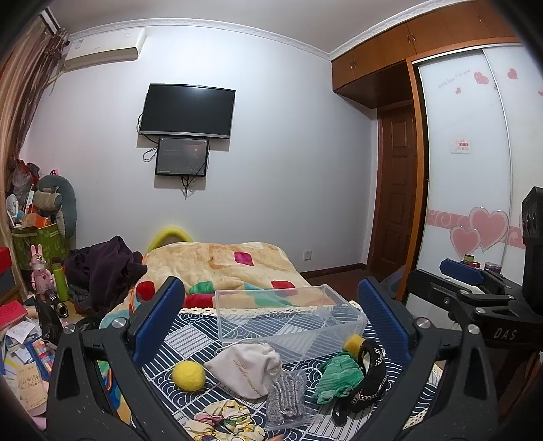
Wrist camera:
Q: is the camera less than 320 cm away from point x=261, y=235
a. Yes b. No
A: a.
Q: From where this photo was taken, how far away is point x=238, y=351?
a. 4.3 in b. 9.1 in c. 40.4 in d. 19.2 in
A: b.
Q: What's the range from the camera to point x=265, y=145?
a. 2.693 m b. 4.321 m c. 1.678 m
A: c.
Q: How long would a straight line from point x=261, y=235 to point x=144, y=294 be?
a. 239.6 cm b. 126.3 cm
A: b.
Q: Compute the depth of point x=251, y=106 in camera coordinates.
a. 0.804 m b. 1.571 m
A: b.
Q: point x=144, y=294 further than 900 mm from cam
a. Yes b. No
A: b.
